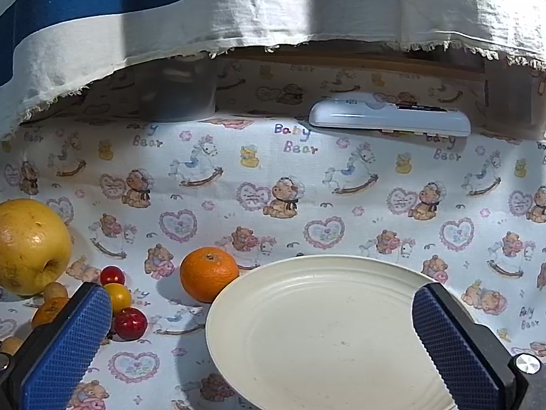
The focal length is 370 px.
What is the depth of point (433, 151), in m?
0.291
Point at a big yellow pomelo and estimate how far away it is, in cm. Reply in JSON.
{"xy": [24, 244], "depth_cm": 24.6}
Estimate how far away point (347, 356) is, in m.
0.226
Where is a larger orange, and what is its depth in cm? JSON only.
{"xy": [208, 270], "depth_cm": 28.5}
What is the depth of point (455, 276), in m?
0.308
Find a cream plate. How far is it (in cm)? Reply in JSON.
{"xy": [316, 340], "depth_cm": 24.4}
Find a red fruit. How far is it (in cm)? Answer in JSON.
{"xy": [129, 324], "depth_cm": 23.9}
